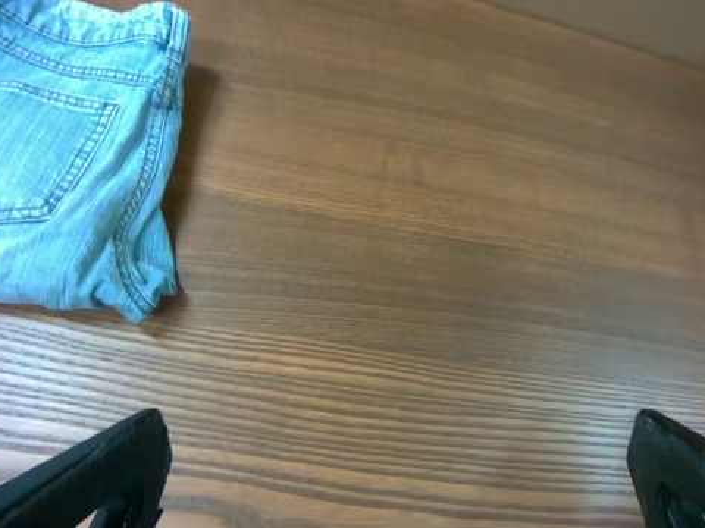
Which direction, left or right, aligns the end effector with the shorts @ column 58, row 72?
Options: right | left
left
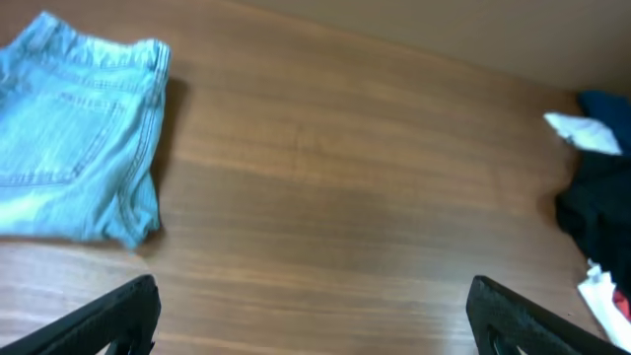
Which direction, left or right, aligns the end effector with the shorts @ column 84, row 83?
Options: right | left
left
